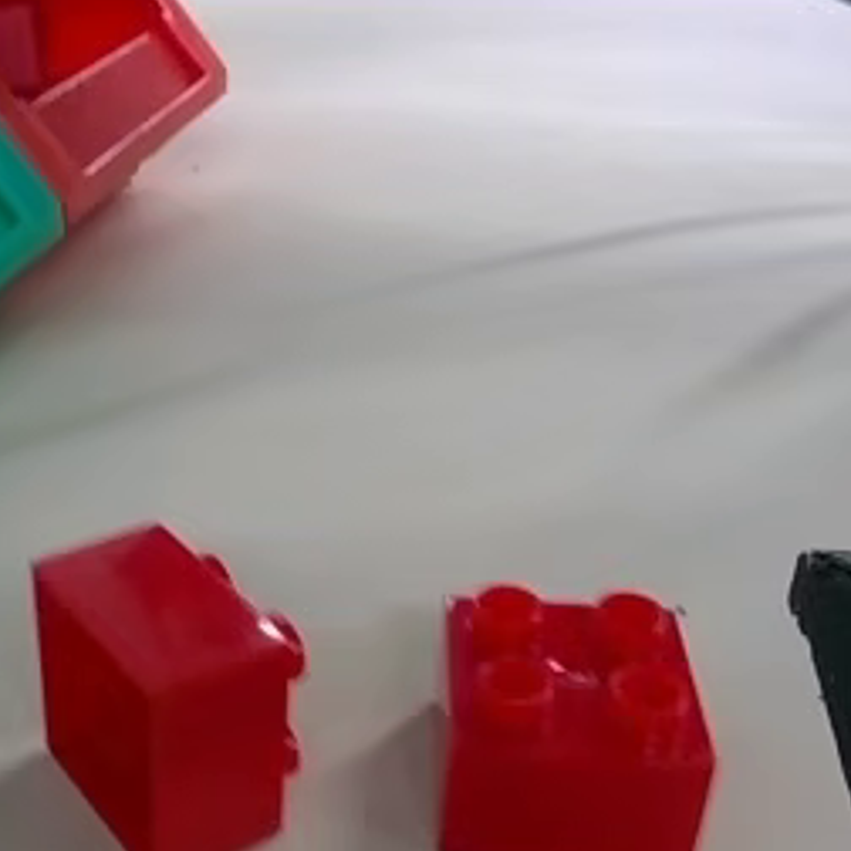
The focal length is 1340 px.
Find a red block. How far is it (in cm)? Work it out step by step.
Location: (582, 754)
Endpoints: (450, 726), (707, 734)
Apparent size = √((707 − 450)² + (734 − 726)²) = 257 px
Actual size ≈ 3.1 cm
Depth = focal length × actual size ÷ apparent size = 1340 × 3.1 ÷ 257 = 16.2 cm
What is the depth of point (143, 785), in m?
0.159
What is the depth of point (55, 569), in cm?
17.0
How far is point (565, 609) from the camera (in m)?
0.182
